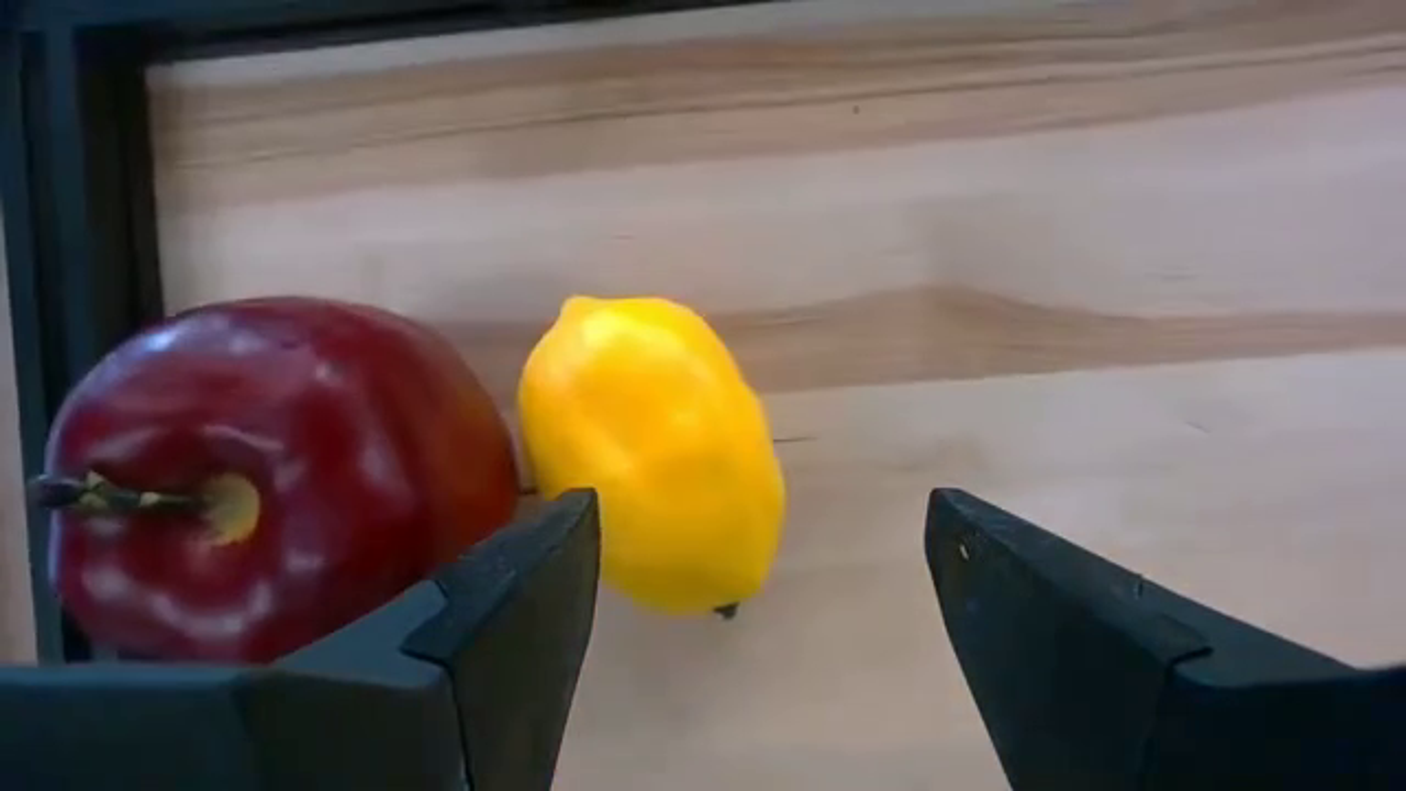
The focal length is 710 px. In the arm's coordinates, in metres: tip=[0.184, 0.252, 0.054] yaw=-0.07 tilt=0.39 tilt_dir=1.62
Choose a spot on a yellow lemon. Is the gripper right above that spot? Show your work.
Yellow lemon: at (655, 453)
Where the gripper would land: (768, 506)
Error right in the image ≈ -0.021 m
Error up in the image ≈ 0.011 m
Image right, in the arm's axes = (cos(yaw), sin(yaw)) = (cos(-0.07), sin(-0.07)) = (0.998, -0.070)
Image up, in the arm's axes = (-sin(yaw), cos(yaw)) = (0.070, 0.998)
Move = error right × image right + error up × image up = -0.021 × (0.998, -0.070) + 0.011 × (0.070, 0.998) = (-0.020, 0.012) m
New position = tip + move = (0.184, 0.252) + (-0.020, 0.012) = (0.164, 0.264) m
Length of the move = √((-0.020)² + 0.012²) = 0.023 m
Lined up (within 0.02 m)? 0.023 ≥ 0.02, so no
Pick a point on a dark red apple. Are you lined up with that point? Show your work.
Dark red apple: at (262, 475)
Where the gripper would land: (768, 506)
Error right in the image ≈ -0.073 m
Error up in the image ≈ 0.009 m
Image right, in the arm's axes = (cos(yaw), sin(yaw)) = (cos(-0.07), sin(-0.07)) = (0.998, -0.070)
Image up, in the arm's axes = (-sin(yaw), cos(yaw)) = (0.070, 0.998)
Move = error right × image right + error up × image up = -0.073 × (0.998, -0.070) + 0.009 × (0.070, 0.998) = (-0.072, 0.014) m
New position = tip + move = (0.184, 0.252) + (-0.072, 0.014) = (0.112, 0.266) m
Length of the move = √((-0.072)² + 0.014²) = 0.073 m
Lined up (within 0.02 m)? 0.073 ≥ 0.02, so no
